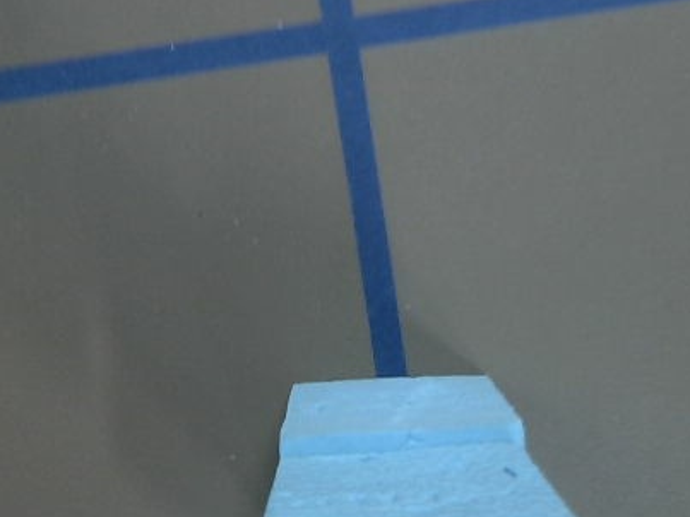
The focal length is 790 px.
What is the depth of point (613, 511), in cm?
23.3
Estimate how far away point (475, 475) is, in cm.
15.4
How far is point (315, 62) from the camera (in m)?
0.226
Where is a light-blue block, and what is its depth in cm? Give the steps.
Location: (415, 516)
Opposite edges: (269, 502), (562, 502)
Apparent span = 562 - 269 = 293 px
Physical span ≈ 5.2 cm
Distance = focal length · physical span / apparent span = 790 · 5.2 / 293 = 14.0 cm
